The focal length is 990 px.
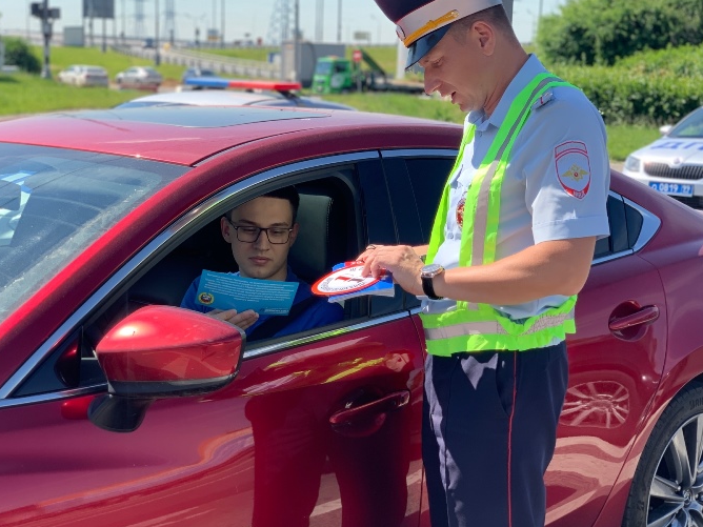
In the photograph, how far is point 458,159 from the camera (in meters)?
2.31

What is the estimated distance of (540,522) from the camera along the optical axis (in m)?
2.25

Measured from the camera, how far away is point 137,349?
1.75m

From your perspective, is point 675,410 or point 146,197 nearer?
point 146,197

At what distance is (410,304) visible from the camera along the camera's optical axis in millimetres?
2453

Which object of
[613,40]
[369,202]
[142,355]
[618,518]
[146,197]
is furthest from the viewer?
[613,40]

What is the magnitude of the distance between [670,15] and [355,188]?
43.6 meters

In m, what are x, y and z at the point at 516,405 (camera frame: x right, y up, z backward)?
(0.35, -0.31, -2.14)

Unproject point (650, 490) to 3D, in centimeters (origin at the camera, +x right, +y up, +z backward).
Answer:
(92, -70, -305)

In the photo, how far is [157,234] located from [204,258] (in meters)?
0.73

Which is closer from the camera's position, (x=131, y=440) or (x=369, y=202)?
(x=131, y=440)

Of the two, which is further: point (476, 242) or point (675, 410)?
point (675, 410)

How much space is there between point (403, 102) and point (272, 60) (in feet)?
139

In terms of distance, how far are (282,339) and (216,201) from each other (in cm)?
34

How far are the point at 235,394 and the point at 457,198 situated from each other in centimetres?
65

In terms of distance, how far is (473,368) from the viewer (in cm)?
216

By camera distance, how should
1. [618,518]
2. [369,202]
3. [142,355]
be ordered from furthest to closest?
[618,518]
[369,202]
[142,355]

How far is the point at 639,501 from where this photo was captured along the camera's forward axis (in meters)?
3.01

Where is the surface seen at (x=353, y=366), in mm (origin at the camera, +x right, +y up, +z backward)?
(3, -234, -2241)

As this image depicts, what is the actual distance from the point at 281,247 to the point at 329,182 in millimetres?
241

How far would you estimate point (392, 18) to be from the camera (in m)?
2.19

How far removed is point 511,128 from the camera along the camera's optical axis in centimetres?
211

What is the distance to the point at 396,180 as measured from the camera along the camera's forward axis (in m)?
2.56
